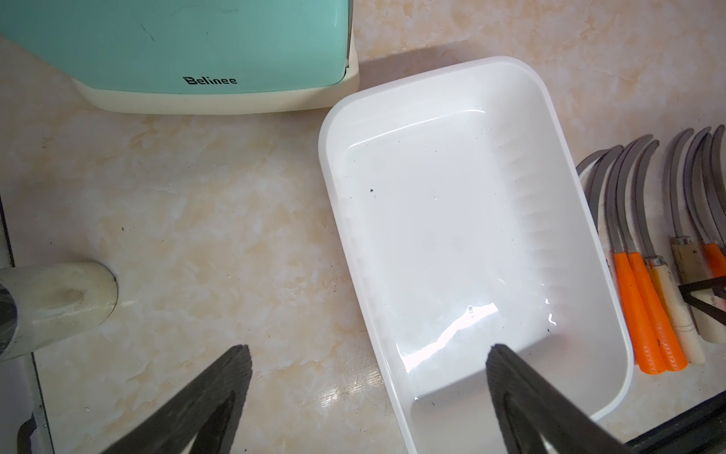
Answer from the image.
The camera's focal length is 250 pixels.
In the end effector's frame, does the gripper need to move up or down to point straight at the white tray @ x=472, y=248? Down.
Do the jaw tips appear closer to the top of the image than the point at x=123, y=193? No.
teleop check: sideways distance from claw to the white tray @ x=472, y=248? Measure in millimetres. 132 mm right.
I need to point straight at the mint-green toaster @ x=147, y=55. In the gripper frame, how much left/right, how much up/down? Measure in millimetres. 166 mm left, 103 mm up.
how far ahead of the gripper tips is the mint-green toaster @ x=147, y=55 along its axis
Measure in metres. Around 0.16 m.
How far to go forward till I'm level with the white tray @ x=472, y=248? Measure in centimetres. Around 20 cm.
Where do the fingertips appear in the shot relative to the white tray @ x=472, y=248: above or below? Below.
